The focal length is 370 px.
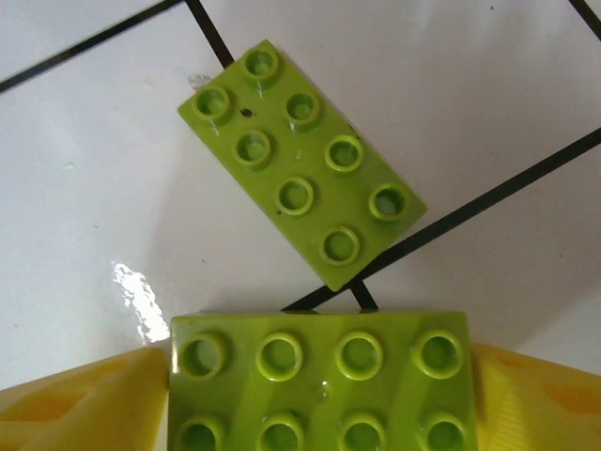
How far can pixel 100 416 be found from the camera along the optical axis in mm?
63

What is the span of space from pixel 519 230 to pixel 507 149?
23 millimetres

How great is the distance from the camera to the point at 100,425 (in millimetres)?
62

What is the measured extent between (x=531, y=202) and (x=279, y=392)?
83 millimetres

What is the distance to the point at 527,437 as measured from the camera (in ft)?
0.201

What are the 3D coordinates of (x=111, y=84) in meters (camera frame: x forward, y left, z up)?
(0.109, 0.056, 0.043)

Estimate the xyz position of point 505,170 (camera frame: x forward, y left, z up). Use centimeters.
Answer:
(10.2, -5.7, 1.6)

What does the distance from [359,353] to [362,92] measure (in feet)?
0.237

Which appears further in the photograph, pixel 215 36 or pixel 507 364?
pixel 215 36

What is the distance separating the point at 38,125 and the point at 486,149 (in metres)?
0.129

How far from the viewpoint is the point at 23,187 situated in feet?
0.342

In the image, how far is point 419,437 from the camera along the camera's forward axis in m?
0.073

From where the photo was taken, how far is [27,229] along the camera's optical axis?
0.336 ft

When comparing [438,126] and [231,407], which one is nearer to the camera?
[231,407]

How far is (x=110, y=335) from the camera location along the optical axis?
0.320ft

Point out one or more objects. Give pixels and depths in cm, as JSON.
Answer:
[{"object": "green brick", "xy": [319, 371], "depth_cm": 7.5}]

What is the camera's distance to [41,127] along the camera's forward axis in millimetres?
107
